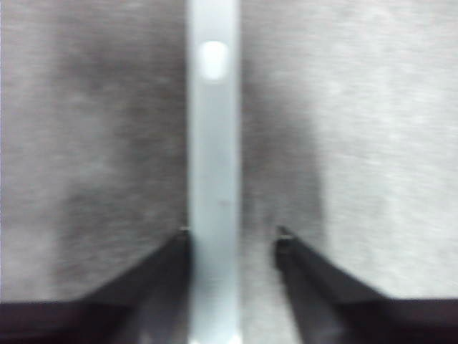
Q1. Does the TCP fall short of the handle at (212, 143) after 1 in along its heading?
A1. no

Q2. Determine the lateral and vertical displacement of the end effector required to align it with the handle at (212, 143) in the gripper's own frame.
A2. left by 0.4 in and up by 1.5 in

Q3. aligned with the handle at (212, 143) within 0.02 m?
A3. no

